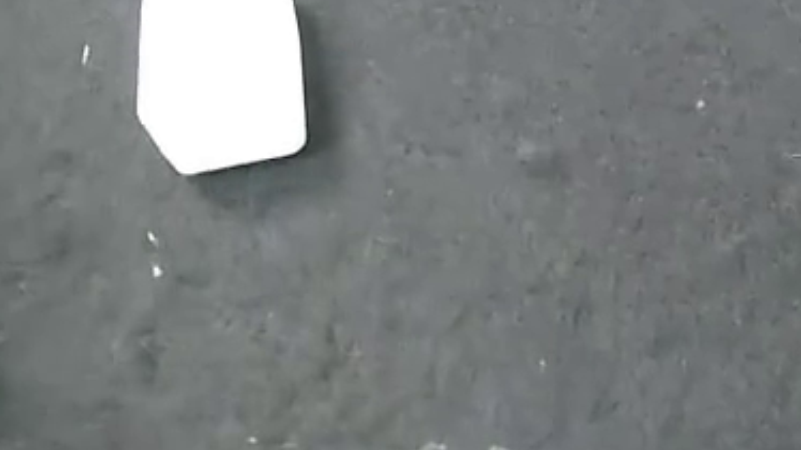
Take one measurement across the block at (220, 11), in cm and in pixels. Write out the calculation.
True size ~ 3.2 cm
Endpoints: (140, 16), (294, 8)
Size in pixels = sqrt((294 - 140)**2 + (16 - 8)**2) = 154 px
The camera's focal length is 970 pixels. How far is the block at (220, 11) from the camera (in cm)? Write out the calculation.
Depth = focal length * true size / size in pixels = 970 * 3.2 / 154 = 20.2 cm
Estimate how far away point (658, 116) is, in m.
0.21
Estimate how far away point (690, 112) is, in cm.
21.0
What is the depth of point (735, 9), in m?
0.22
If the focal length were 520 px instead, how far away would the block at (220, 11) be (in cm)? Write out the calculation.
Depth = focal length * true size / size in pixels = 520 * 3.2 / 154 = 10.8 cm
